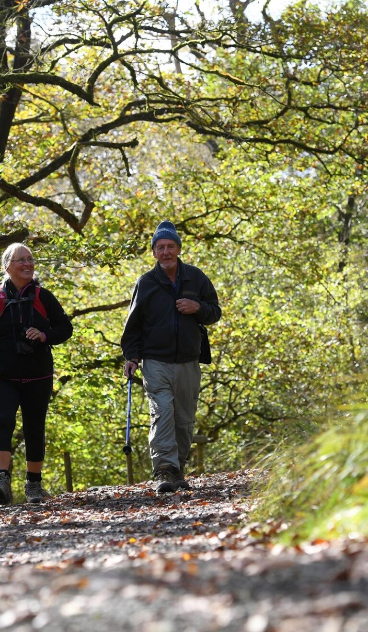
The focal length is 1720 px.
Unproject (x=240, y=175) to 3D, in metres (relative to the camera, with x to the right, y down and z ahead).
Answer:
(1.03, -2.55, 31.23)

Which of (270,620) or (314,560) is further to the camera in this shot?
(314,560)

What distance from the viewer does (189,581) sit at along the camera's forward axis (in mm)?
5621

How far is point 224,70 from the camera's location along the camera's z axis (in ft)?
89.8

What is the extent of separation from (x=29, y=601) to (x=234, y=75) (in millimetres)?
21712

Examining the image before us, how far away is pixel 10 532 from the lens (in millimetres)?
11992

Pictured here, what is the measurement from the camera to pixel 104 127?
1052 inches

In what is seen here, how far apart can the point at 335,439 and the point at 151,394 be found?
7.17 m

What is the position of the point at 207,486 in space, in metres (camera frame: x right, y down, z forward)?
(0.22, 1.57, 15.83)

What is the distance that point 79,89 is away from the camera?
24.8 meters

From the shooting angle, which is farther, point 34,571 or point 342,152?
point 342,152

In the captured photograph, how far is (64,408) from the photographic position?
1139 inches

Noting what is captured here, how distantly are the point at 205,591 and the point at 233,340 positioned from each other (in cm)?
2872

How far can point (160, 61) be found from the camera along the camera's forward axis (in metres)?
25.2

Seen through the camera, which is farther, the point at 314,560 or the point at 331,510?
the point at 331,510

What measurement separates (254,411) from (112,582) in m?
28.4

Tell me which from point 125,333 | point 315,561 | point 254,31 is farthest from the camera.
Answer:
point 254,31

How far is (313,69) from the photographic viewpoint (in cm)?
2881

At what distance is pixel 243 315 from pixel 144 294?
65.9 feet

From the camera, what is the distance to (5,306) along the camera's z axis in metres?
15.2

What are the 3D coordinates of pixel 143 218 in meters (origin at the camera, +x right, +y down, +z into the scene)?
(-0.69, -1.66, 29.11)

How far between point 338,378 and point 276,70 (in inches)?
694

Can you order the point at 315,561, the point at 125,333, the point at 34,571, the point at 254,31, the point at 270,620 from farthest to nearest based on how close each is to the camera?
the point at 254,31 > the point at 125,333 > the point at 34,571 > the point at 315,561 > the point at 270,620
